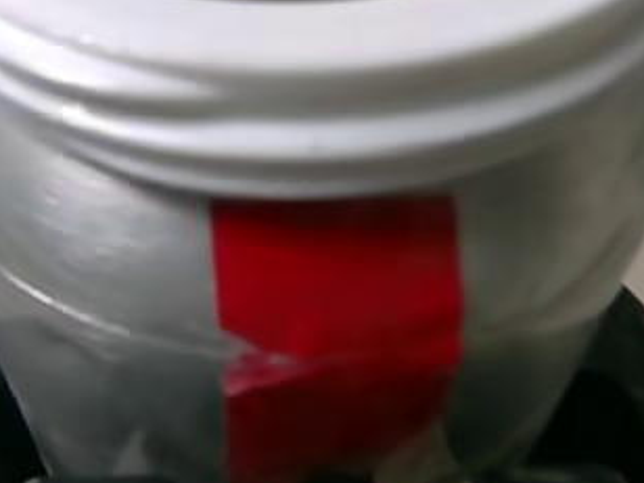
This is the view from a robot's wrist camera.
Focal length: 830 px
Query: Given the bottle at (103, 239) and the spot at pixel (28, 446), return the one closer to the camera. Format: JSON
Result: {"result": "bottle at (103, 239)"}
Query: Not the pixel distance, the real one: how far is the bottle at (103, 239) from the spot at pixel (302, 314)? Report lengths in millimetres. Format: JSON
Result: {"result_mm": 15}
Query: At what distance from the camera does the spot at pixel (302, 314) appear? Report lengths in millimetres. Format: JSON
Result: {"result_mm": 58}
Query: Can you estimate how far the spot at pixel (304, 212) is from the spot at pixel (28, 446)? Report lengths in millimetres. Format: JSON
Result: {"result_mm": 42}
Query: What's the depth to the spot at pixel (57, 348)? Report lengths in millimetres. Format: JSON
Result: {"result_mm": 63}
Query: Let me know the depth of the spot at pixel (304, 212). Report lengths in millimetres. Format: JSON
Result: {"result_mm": 57}
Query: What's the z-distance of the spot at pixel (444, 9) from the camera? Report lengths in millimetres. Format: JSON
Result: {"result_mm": 54}
